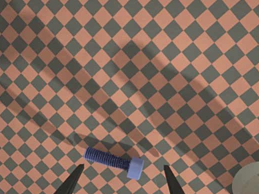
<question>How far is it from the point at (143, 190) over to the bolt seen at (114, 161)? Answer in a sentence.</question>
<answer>The bolt seen at (114, 161) lies at a distance from the point at (143, 190) of about 4.6 cm.</answer>
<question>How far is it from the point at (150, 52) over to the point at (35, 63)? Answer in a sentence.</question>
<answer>The point at (35, 63) lies at a distance from the point at (150, 52) of about 10.7 cm.</answer>
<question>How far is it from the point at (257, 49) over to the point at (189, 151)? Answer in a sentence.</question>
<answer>The point at (189, 151) lies at a distance from the point at (257, 49) of about 10.2 cm.</answer>
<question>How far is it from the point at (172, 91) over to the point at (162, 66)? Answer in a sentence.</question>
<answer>The point at (162, 66) lies at a distance from the point at (172, 91) of about 2.3 cm.</answer>
